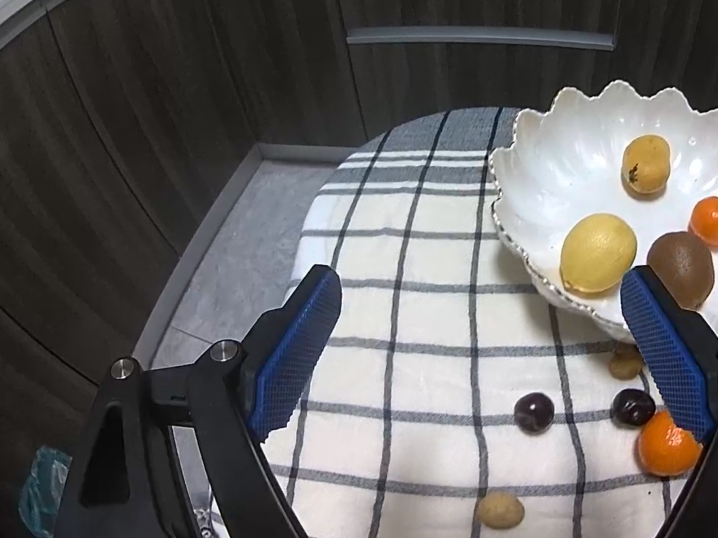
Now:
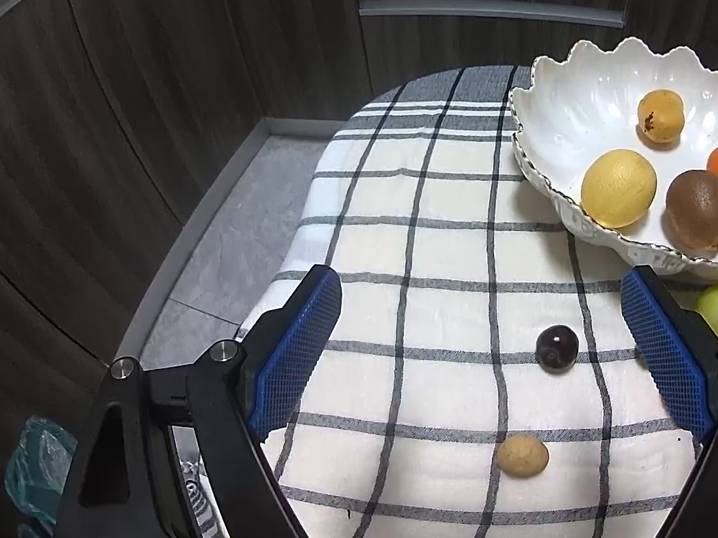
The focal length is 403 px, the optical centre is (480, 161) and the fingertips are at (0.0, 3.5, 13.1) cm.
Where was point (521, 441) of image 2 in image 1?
[498, 499]
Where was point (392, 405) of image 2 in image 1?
[382, 463]
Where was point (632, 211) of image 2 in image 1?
[610, 278]
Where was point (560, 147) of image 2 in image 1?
[543, 204]
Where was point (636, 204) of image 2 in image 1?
[613, 271]
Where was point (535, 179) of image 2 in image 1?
[513, 250]
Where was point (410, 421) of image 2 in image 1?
[399, 478]
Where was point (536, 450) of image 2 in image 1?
[512, 507]
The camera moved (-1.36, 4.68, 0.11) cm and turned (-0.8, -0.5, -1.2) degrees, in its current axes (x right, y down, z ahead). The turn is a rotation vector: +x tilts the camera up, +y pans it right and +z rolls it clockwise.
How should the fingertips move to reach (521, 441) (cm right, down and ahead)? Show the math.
Same point in image 1: (498, 499)
Lens distortion: too large to triangulate
Estimated depth: about 17.1 cm
Right of the camera: about 2.1 cm
Down from the camera: about 14.5 cm
Offset = (right, down, depth) - fingertips = (2.1, 14.5, 17.1) - (0.0, 3.5, 13.1) = (2.1, 11.0, 4.0) cm
Between the fingers? no
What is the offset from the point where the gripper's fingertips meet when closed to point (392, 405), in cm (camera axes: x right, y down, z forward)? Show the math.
Same point in image 1: (382, 463)
Lens distortion: too large to triangulate
Estimated depth: about 20.3 cm
Right of the camera: about -5.3 cm
Down from the camera: about 14.5 cm
Offset = (right, down, depth) - fingertips = (-5.3, 14.5, 20.3) - (0.0, 3.5, 13.1) = (-5.3, 11.0, 7.2) cm
Between the fingers? no
